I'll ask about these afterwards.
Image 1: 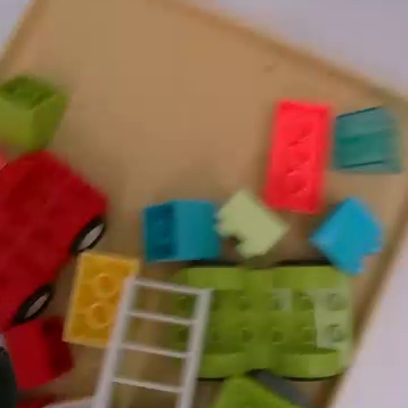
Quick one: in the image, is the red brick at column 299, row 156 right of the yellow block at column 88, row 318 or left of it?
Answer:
right
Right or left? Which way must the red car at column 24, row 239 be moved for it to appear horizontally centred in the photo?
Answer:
right
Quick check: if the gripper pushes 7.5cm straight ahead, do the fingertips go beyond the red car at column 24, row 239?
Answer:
no
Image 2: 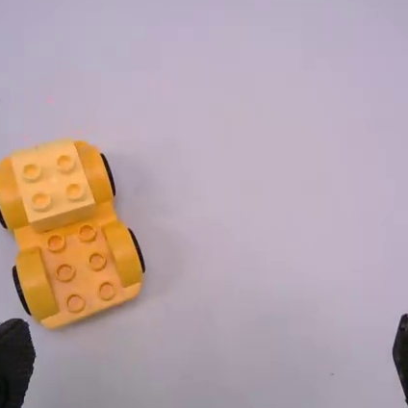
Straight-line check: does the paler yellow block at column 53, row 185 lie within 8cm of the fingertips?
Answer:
no
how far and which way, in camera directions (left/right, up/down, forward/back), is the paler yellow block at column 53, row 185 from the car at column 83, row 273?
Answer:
left by 1.2cm, up by 4.4cm, back by 0.6cm
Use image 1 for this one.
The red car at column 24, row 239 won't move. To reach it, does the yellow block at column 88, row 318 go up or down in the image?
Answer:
up
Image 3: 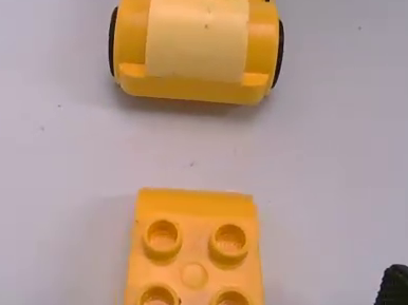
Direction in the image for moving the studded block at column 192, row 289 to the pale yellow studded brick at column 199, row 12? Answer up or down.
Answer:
up
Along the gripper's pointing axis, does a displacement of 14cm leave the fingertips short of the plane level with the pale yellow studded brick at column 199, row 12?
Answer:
no
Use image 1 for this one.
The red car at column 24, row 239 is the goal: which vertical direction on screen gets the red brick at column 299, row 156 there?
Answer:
down
